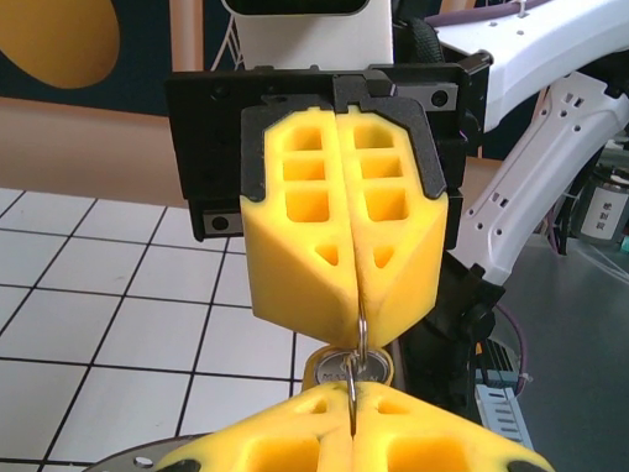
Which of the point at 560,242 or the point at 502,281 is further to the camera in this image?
the point at 560,242

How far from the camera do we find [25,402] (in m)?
0.456

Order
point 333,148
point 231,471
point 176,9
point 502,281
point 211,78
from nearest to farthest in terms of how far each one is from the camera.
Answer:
point 231,471, point 333,148, point 211,78, point 502,281, point 176,9

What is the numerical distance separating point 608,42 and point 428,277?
316 millimetres

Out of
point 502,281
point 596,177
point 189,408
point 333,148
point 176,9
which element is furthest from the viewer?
point 596,177

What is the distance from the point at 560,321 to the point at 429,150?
59.3cm

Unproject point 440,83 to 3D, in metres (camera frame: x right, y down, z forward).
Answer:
(0.045, -0.054, 0.169)

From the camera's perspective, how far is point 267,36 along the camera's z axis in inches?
6.25

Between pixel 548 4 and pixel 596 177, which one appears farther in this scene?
pixel 596 177

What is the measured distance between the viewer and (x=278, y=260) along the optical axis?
110mm

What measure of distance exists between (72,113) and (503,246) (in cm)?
63.1

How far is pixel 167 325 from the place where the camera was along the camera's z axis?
54.9 centimetres

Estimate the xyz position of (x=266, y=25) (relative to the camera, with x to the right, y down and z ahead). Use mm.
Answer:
(-15, -67, 156)

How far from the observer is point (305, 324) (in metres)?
0.113

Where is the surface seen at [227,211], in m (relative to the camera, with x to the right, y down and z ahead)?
(-0.032, -0.009, 0.184)

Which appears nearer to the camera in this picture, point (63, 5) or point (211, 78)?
point (211, 78)

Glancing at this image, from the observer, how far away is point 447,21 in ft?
1.001

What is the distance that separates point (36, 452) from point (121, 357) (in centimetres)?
11.1

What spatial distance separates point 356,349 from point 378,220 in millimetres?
32

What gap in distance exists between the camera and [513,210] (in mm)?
421

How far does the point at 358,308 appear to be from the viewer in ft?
0.331

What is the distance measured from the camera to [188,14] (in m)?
0.646

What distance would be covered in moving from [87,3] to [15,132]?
0.771ft
